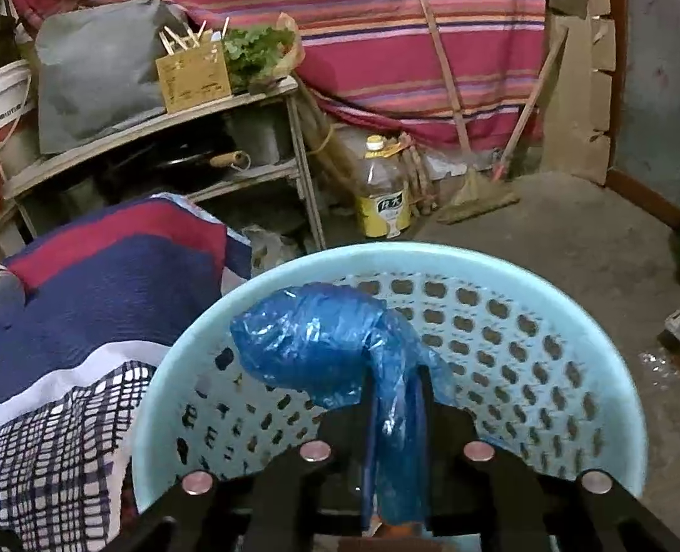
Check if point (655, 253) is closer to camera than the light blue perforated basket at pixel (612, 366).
no
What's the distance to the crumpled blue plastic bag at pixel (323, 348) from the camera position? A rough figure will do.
around 12 cm
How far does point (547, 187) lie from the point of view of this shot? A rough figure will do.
around 133 cm
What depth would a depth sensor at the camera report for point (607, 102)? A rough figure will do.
around 110 cm
